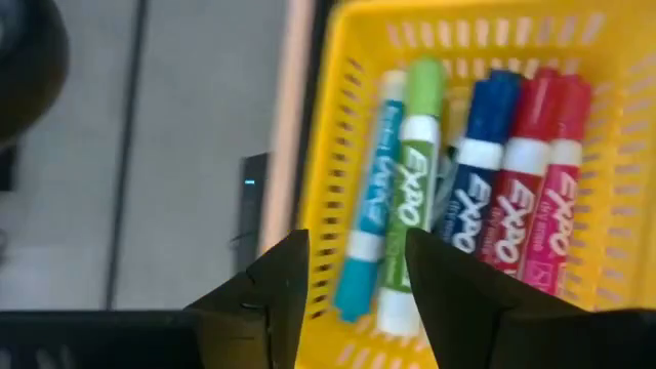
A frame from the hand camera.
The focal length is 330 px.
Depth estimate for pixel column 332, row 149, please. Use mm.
~143 millimetres
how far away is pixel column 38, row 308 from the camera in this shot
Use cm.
~176.1 centimetres
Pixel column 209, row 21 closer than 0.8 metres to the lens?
Nope
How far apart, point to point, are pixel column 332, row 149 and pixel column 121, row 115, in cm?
~179.1 centimetres
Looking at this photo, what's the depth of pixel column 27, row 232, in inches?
~72.9 inches
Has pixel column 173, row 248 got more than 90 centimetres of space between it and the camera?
Yep
